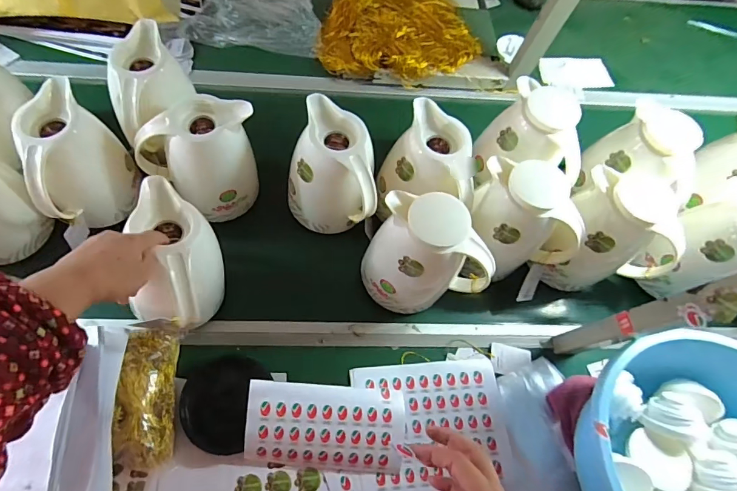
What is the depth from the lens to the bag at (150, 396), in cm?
57.2
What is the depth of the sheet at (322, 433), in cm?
59.8
